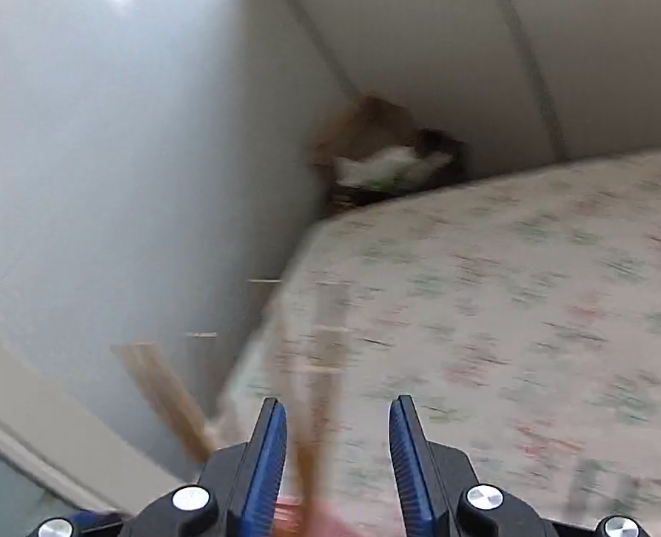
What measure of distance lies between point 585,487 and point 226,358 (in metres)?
0.525

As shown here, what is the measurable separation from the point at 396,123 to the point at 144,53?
46.1 cm

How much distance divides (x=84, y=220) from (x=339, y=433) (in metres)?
0.393

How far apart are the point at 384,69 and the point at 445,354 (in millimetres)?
726

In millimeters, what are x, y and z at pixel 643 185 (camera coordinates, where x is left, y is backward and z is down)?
(-326, -391, -94)

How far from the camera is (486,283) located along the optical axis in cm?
42.8

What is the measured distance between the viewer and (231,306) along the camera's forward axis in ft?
2.211

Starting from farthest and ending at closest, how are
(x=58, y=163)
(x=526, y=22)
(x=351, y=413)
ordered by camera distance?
(x=526, y=22) > (x=58, y=163) > (x=351, y=413)

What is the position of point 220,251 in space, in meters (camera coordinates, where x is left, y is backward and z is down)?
(0.164, -0.671, -0.027)

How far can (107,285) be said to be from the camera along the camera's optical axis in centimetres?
52.1

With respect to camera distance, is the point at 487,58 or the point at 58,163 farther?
the point at 487,58

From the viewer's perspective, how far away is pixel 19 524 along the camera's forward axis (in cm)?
29.6

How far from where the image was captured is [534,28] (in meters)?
0.709

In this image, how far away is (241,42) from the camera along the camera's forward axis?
74.3 cm

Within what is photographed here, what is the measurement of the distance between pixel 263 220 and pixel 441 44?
50.3 centimetres

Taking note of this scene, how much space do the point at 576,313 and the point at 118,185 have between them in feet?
1.785

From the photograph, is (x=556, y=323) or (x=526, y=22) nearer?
(x=556, y=323)

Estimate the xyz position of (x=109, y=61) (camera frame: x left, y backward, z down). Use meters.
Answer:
(0.309, -0.538, -0.296)

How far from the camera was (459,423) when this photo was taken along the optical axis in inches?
13.14

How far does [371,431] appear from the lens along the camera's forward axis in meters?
0.372

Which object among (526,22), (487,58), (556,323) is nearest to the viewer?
(556,323)

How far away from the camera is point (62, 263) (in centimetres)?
47.5

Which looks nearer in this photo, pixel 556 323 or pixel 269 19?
pixel 556 323
